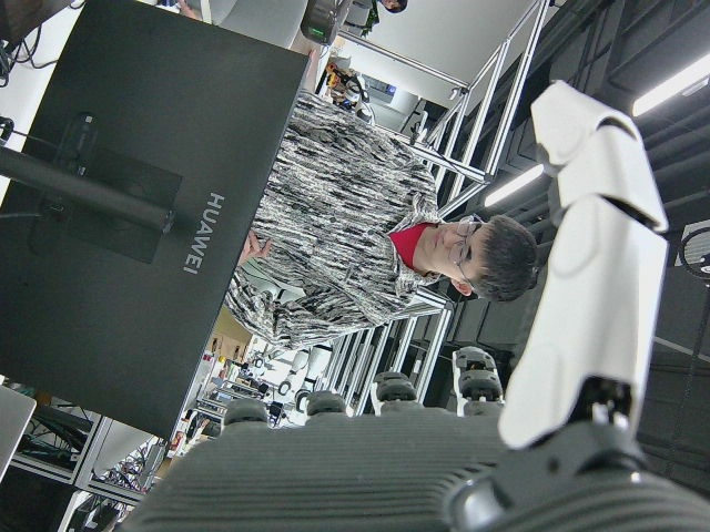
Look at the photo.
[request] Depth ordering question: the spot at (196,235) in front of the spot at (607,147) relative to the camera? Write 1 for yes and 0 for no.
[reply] 0
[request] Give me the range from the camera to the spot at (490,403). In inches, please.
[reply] The estimated depth of the spot at (490,403) from the camera is 8.1 inches.
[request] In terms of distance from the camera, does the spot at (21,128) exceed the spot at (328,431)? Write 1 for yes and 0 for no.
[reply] 1
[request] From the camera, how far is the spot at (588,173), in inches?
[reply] Relative to the camera, the spot at (588,173) sits at a depth of 4.7 inches.
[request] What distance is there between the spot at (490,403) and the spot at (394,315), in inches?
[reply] The estimated distance from the spot at (394,315) to the spot at (490,403) is 52.0 inches.
